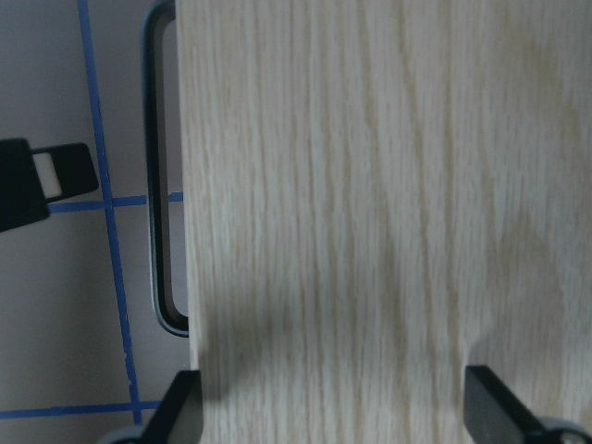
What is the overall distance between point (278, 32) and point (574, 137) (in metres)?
0.108

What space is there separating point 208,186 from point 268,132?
2.9cm

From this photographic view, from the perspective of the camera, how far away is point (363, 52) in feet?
0.490

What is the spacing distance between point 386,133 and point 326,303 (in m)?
0.065

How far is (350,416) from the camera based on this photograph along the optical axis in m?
0.160

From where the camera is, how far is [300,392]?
0.160 m

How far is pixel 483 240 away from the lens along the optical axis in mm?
151

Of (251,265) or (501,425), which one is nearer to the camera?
(501,425)

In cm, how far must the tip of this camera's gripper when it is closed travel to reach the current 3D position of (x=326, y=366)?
0.6

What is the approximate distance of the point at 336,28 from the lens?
0.150m

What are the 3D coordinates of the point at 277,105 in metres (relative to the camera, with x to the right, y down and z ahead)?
(-0.007, -0.042, 0.153)

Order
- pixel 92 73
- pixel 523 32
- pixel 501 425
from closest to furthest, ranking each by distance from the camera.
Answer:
pixel 501 425, pixel 523 32, pixel 92 73

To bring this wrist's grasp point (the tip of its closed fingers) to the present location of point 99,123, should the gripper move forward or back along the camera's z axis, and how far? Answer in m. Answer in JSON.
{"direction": "forward", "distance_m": 0.297}

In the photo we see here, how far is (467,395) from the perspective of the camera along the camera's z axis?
0.471ft

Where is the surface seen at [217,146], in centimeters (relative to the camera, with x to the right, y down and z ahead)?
(-2.9, -2.8, 15.5)

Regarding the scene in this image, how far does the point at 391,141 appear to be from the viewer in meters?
0.151

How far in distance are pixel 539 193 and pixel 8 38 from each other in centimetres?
52.4

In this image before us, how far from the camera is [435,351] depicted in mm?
156

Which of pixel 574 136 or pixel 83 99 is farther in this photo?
pixel 83 99

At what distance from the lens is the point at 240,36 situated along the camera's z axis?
5.97 inches

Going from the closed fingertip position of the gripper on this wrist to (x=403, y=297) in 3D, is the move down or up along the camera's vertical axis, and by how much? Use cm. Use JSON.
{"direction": "up", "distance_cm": 3.1}

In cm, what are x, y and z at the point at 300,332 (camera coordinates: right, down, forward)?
(0.1, 4.0, 15.8)

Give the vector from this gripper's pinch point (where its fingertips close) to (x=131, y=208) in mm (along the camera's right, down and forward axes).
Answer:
(-193, -74, 309)

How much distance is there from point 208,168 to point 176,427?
85mm

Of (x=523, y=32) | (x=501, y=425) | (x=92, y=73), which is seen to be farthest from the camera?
(x=92, y=73)

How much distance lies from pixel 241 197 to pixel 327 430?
0.093 meters
